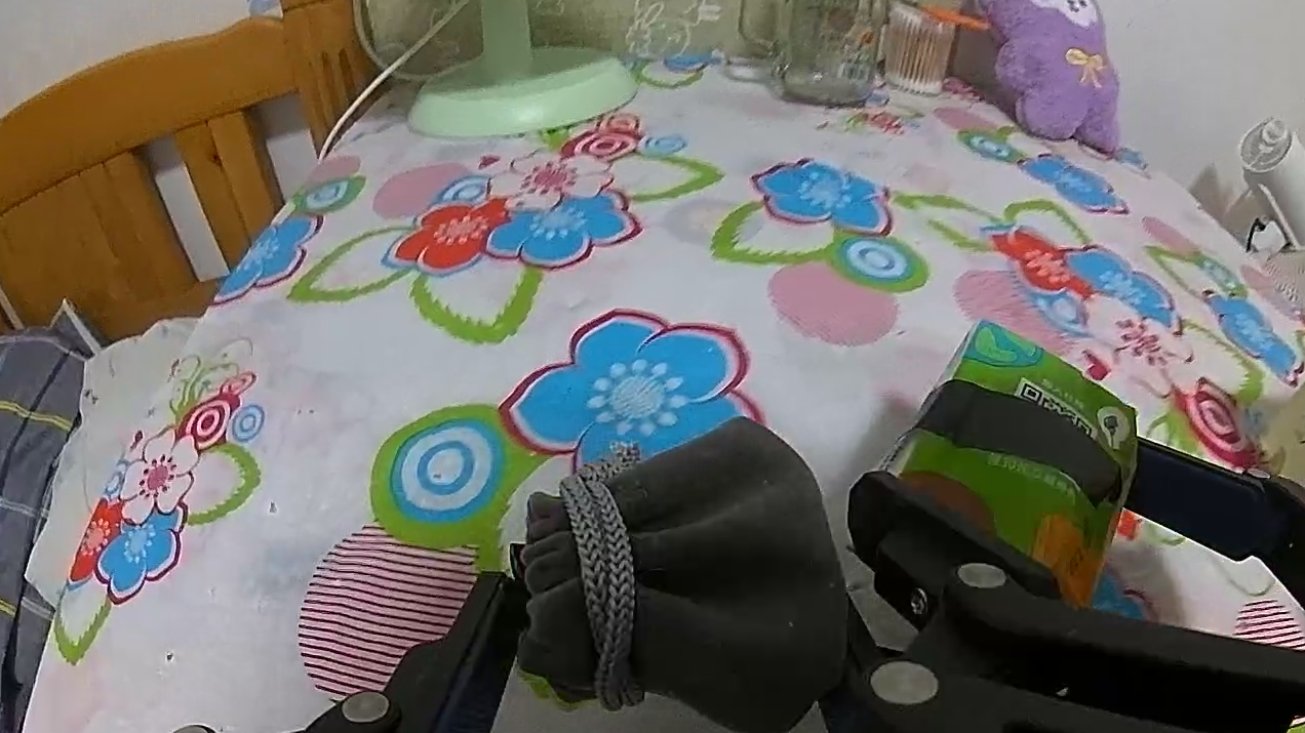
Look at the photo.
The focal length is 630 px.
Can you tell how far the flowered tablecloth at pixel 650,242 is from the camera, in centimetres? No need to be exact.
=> 28 cm from the camera.
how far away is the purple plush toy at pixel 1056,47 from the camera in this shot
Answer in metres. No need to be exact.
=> 0.38 m from the camera.
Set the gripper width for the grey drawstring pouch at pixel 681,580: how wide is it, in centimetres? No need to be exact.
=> About 5 cm, judging by the image.
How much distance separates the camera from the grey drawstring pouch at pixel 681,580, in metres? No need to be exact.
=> Depth: 0.09 m.
